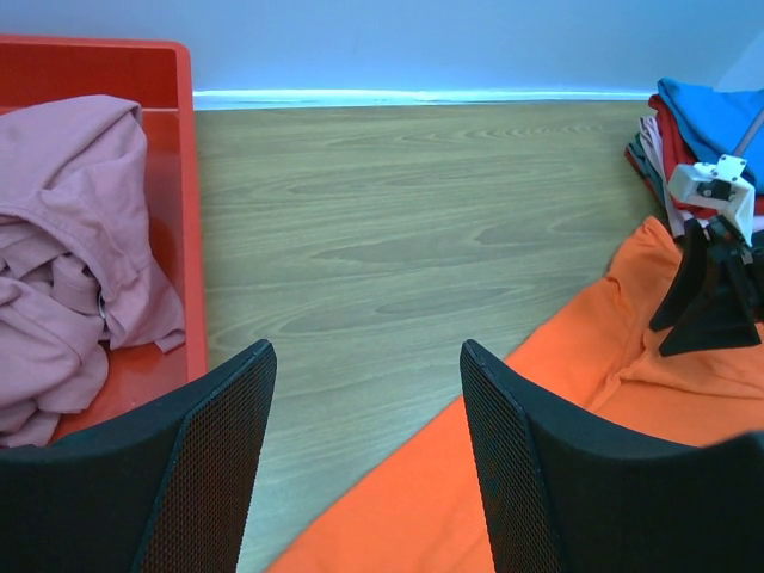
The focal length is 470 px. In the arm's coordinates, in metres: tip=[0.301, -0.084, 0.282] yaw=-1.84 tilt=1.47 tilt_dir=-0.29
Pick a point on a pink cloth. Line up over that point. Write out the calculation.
Pink cloth: pixel (72, 239)
Where the gripper would land: (314, 501)
Offset right in the picture ≈ -0.183 m
Offset up in the picture ≈ 0.139 m
Picture right, in the arm's axes = (cos(yaw), sin(yaw)) = (cos(-1.84), sin(-1.84)) = (-0.266, -0.964)
Picture up, in the arm's axes = (-sin(yaw), cos(yaw)) = (0.964, -0.266)
Move = offset right × picture right + offset up × picture up = -0.183 × (-0.266, -0.964) + 0.139 × (0.964, -0.266) = (0.183, 0.139) m
Target = tip + move = (0.301, -0.084) + (0.183, 0.139) = (0.484, 0.055) m
Distance to move = √(0.183² + 0.139²) = 0.230 m
Lined up before moving (within 0.02 m)? 0.230 ≥ 0.02, so no
